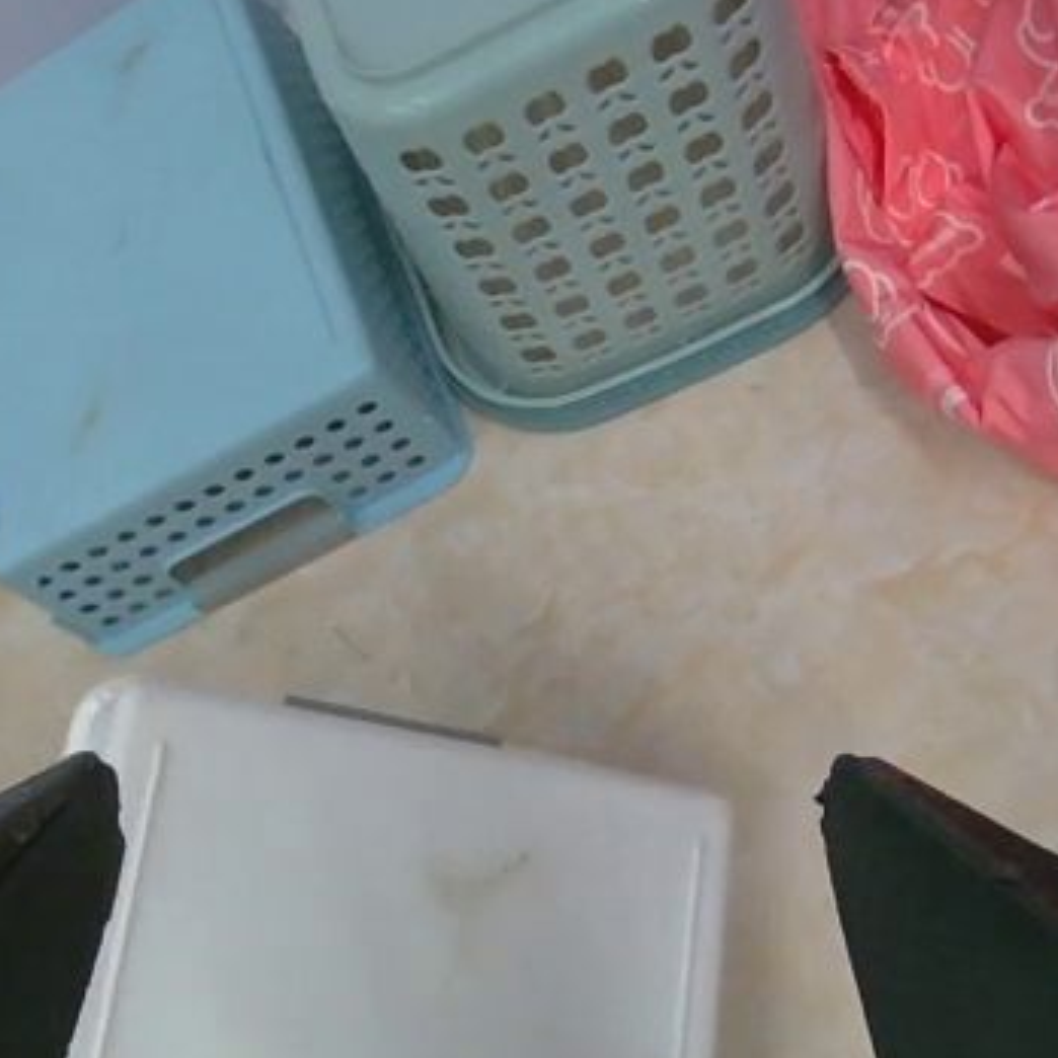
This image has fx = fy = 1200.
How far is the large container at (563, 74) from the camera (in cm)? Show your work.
Physical size ≈ 15.4 cm
Edges: (366, 166), (798, 39)
Apparent size = √((798 − 366)² + (166 − 39)²) = 450 px
Depth = focal length × physical size ÷ apparent size = 1200 × 15.4 ÷ 450 = 41.1 cm
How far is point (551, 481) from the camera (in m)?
0.51
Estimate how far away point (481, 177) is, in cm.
40.2
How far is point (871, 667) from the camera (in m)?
0.44
